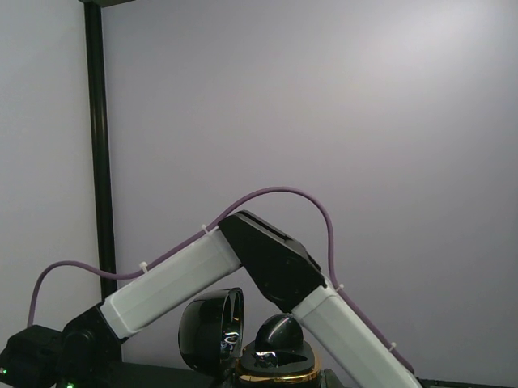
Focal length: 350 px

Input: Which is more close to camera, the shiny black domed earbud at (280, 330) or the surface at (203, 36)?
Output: shiny black domed earbud at (280, 330)
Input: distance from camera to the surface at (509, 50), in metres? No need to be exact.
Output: 0.64
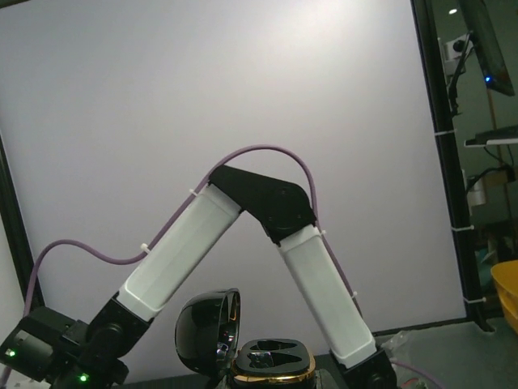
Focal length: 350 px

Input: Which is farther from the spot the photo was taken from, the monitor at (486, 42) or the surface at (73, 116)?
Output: surface at (73, 116)
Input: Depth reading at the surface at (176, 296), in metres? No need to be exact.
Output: 0.85
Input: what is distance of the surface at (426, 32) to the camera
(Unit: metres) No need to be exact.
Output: 0.70
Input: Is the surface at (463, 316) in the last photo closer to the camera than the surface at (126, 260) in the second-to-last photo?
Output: yes
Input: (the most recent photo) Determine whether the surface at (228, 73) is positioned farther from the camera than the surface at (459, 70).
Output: yes
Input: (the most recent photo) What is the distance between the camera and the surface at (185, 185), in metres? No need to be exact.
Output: 0.82
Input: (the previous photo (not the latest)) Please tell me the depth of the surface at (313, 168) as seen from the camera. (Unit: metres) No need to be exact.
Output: 0.77
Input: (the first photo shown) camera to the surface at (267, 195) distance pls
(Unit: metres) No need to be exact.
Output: 0.81
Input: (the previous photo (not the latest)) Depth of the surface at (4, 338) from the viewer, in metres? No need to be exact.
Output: 0.71
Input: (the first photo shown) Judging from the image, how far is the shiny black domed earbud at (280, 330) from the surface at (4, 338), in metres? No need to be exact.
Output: 0.58
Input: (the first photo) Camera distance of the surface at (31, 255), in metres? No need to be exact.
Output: 0.77
